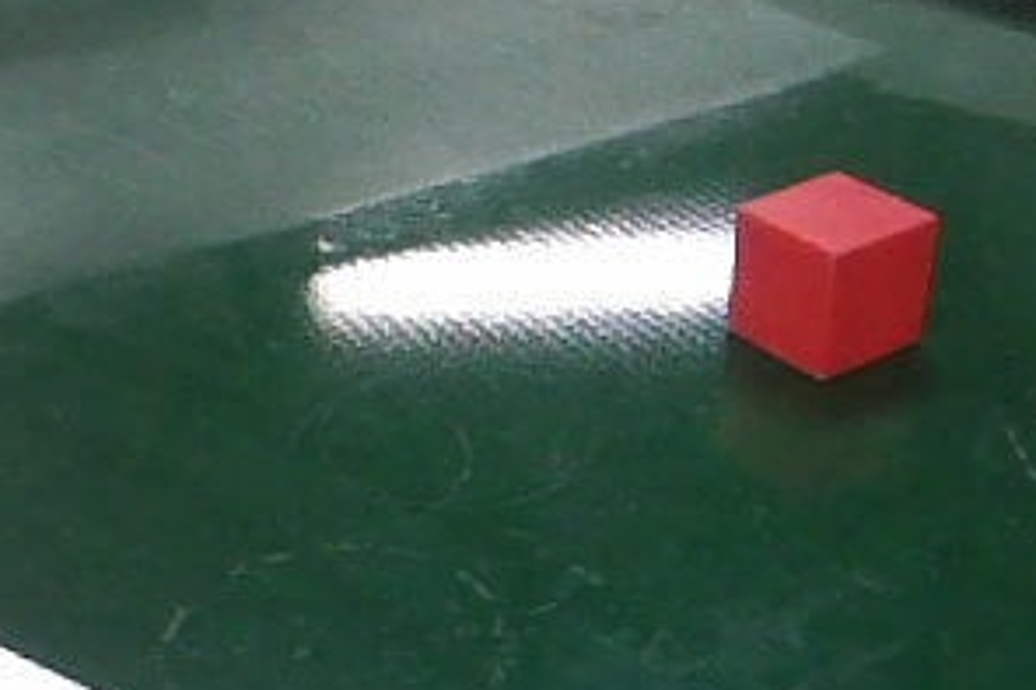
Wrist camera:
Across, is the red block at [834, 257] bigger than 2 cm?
Yes.

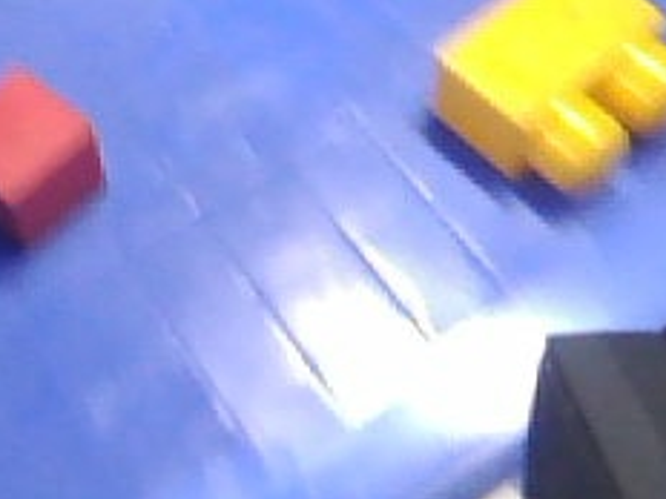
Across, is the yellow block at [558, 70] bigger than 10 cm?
No.

